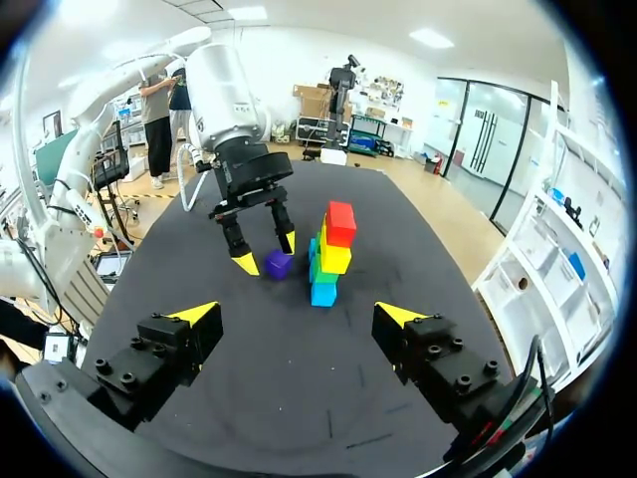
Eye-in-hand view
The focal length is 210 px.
How wide is the purple cube seen at [277, 261] where the fingers would close on it? Roughly is fine. Answer: 39 mm
Looking at this photo, is the purple cube seen at [277, 261] or the yellow cube seen at [334, 258] farther from where the picture was taken? Answer: the purple cube
Give an estimate of the distance between the red cube seen at [339, 221] and the purple cube seen at [277, 261]. Roughly is fine. Answer: 115 mm
